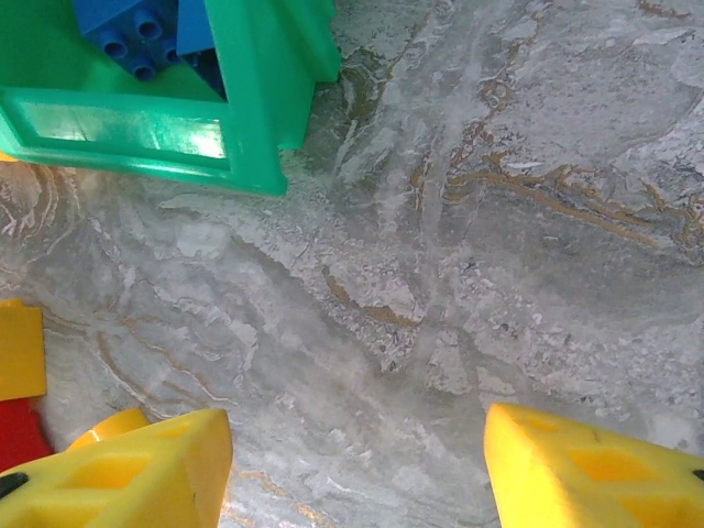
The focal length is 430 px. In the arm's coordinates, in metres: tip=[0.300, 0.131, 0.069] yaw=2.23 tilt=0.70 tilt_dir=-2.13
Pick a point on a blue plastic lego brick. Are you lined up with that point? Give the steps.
Blue plastic lego brick: at (194, 41)
Spot straight below the gripper: (402, 402)
Gap right in the picture ≈ -0.060 m
Gap up in the picture ≈ 0.122 m
Picture right, in the arm's axes = (cos(yaw), sin(yaw)) = (cos(2.23), sin(2.23)) = (-0.612, 0.790)
Picture up, in the arm's axes = (-sin(yaw), cos(yaw)) = (-0.790, -0.612)
Move = gap right × picture right + gap up × picture up = -0.060 × (-0.612, 0.790) + 0.122 × (-0.790, -0.612) = (-0.060, -0.122) m
Goal = tip + move = (0.300, 0.131) + (-0.060, -0.122) = (0.240, 0.009) m
Length of the move = √((-0.060)² + (-0.122)²) = 0.136 m
Lined up (within 0.02 m)? 0.136 ≥ 0.02, so no
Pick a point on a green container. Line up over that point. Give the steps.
Green container: at (74, 110)
Spot straight below the gripper: (402, 402)
Gap right in the picture ≈ -0.099 m
Gap up in the picture ≈ 0.098 m
Picture right, in the arm's axes = (cos(yaw), sin(yaw)) = (cos(2.23), sin(2.23)) = (-0.612, 0.790)
Picture up, in the arm's axes = (-sin(yaw), cos(yaw)) = (-0.790, -0.612)
Move = gap right × picture right + gap up × picture up = -0.099 × (-0.612, 0.790) + 0.098 × (-0.790, -0.612) = (-0.017, -0.138) m
Goal = tip + move = (0.300, 0.131) + (-0.017, -0.138) = (0.283, -0.007) m
Length of the move = √((-0.017)² + (-0.138)²) = 0.139 m
Lined up already (within 0.02 m)? 0.139 ≥ 0.02, so no
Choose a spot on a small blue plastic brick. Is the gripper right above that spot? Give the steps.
Small blue plastic brick: at (133, 32)
Spot straight below the gripper: (402, 402)
Gap right in the picture ≈ -0.096 m
Gap up in the picture ≈ 0.142 m
Picture right, in the arm's axes = (cos(yaw), sin(yaw)) = (cos(2.23), sin(2.23)) = (-0.612, 0.790)
Picture up, in the arm's axes = (-sin(yaw), cos(yaw)) = (-0.790, -0.612)
Move = gap right × picture right + gap up × picture up = -0.096 × (-0.612, 0.790) + 0.142 × (-0.790, -0.612) = (-0.053, -0.163) m
Goal = tip + move = (0.300, 0.131) + (-0.053, -0.163) = (0.247, -0.032) m
Length of the move = √((-0.053)² + (-0.163)²) = 0.171 m
Lined up (within 0.02 m)? 0.171 ≥ 0.02, so no
